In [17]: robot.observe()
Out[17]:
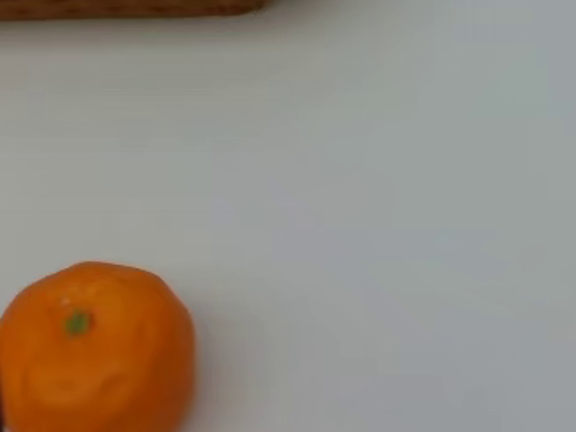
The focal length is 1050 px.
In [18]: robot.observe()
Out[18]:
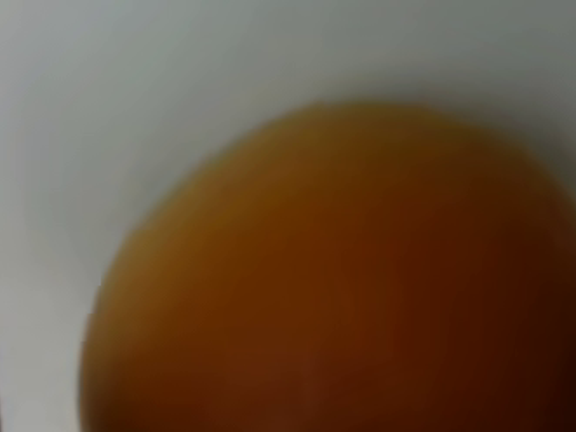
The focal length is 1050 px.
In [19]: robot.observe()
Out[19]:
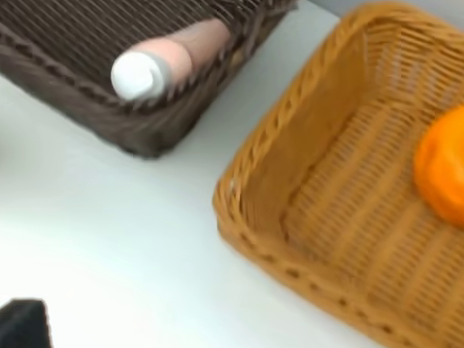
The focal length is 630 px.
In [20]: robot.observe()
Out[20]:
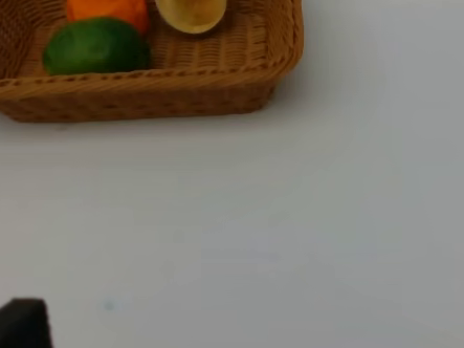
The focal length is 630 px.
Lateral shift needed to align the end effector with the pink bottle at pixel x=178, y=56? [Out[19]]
left by 4.9 cm
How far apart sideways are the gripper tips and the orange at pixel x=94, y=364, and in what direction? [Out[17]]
left by 8.0 cm
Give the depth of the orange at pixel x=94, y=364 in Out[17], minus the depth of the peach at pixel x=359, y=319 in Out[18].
25.3 cm
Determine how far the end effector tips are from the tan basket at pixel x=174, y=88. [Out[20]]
around 37.6 cm
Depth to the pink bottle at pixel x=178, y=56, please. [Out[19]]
around 32.6 cm
